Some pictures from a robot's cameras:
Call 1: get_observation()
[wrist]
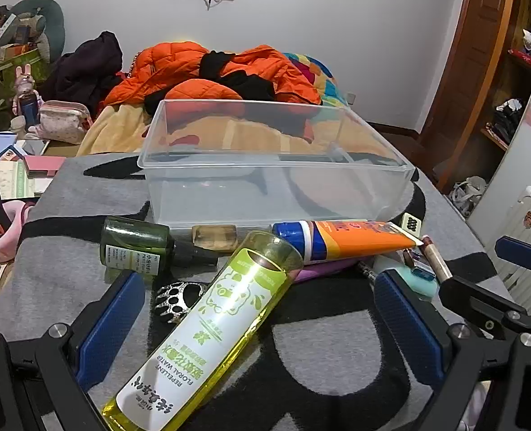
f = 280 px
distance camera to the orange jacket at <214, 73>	28.0 inches.
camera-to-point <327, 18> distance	60.4 inches.
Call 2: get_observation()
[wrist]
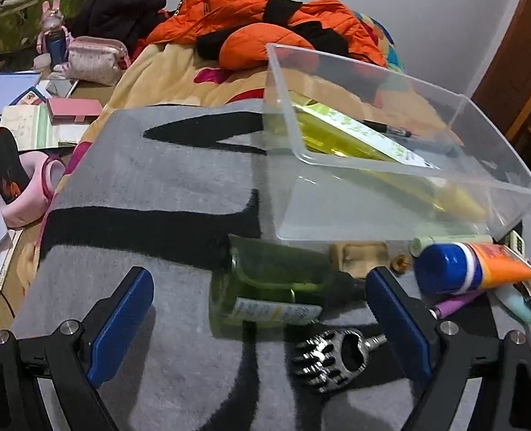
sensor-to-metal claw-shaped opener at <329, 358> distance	5.1 inches.
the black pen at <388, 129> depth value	10.9 inches.
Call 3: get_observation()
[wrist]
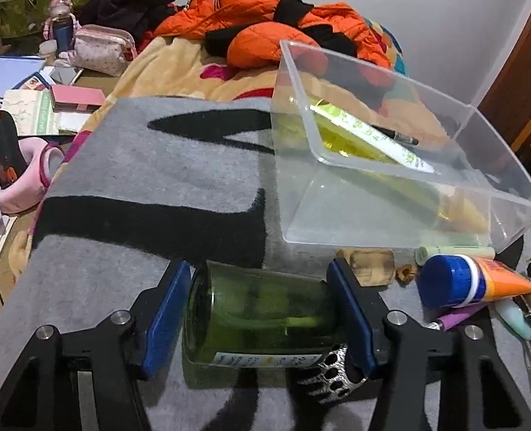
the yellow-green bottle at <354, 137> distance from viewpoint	7.8 inches.
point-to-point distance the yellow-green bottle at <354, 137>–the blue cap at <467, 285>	5.4 inches.
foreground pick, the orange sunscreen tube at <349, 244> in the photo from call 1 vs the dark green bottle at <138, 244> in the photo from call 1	The dark green bottle.
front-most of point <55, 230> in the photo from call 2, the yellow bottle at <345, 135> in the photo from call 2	Point <55, 230> in the photo from call 2.
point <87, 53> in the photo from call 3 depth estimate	22.3 inches.
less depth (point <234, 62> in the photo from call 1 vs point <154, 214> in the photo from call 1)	Point <154, 214> in the photo from call 1.
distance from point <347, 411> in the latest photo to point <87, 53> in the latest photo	35.7 inches.
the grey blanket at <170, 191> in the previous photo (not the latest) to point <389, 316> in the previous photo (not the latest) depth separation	3.8 inches.
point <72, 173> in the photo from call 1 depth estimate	10.9 inches.
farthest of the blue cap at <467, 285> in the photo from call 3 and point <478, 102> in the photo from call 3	Point <478, 102> in the photo from call 3.
